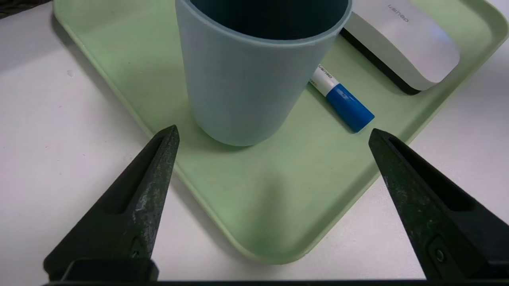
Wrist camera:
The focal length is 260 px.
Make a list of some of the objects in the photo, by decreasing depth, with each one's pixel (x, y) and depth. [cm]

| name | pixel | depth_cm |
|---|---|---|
| white whiteboard eraser | [402, 41] | 20.8 |
| blue whiteboard marker | [356, 116] | 19.3 |
| green tray | [274, 199] | 17.1 |
| blue-gray cup | [247, 63] | 9.5 |

